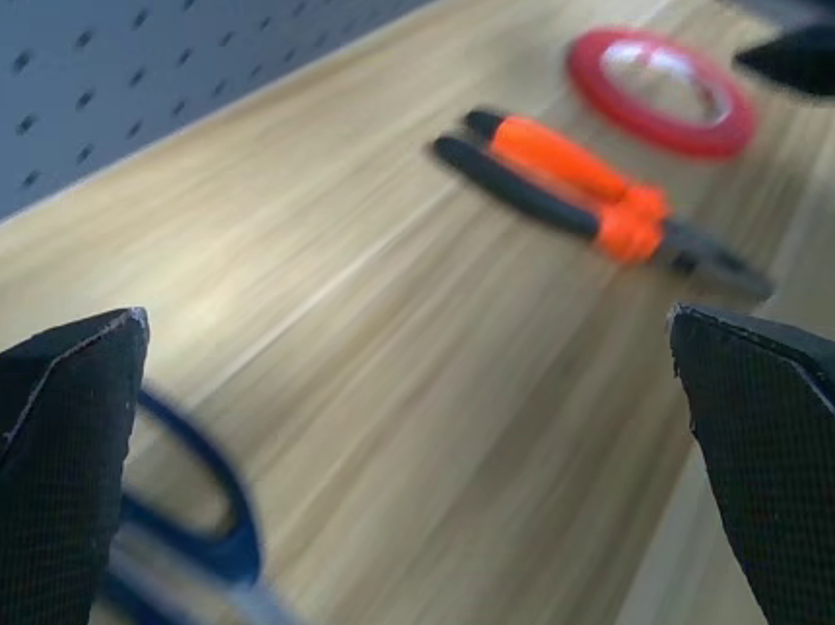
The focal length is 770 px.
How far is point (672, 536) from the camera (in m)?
0.239
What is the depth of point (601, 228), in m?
0.326
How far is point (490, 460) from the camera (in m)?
0.244
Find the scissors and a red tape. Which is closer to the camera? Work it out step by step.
Scissors: pixel (523, 162), depth ≈ 36.3 cm
Red tape: pixel (717, 138), depth ≈ 41.7 cm
Depths: 36.3 < 41.7
Closer: scissors
